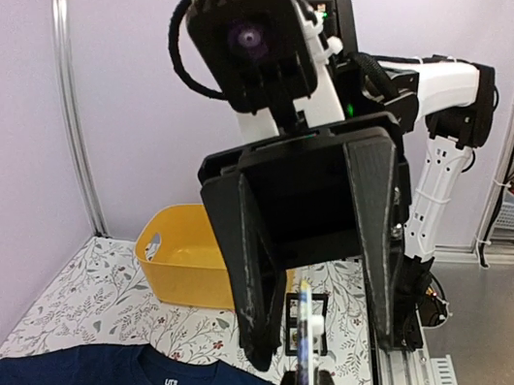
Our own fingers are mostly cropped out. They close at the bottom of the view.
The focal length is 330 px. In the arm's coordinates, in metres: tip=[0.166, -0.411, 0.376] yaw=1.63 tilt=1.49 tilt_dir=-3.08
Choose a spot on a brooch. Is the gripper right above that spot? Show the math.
Brooch: at (306, 341)
Spot straight below the gripper: (306, 382)
Gap right in the picture ≈ -0.001 m
Gap up in the picture ≈ 0.001 m
Picture right, in the arm's axes = (cos(yaw), sin(yaw)) = (cos(1.63), sin(1.63)) = (-0.059, 0.998)
Picture up, in the arm's axes = (-sin(yaw), cos(yaw)) = (-0.998, -0.059)
Move = gap right · picture right + gap up · picture up = -0.001 · (-0.059, 0.998) + 0.001 · (-0.998, -0.059) = (-0.001, -0.001) m
New position = tip + move = (0.166, -0.411) + (-0.001, -0.001) = (0.165, -0.412) m
Distance to move = √((-0.001)² + (-0.001)²) = 0.001 m
Lined up (within 0.02 m)? 0.001 < 0.02, so yes
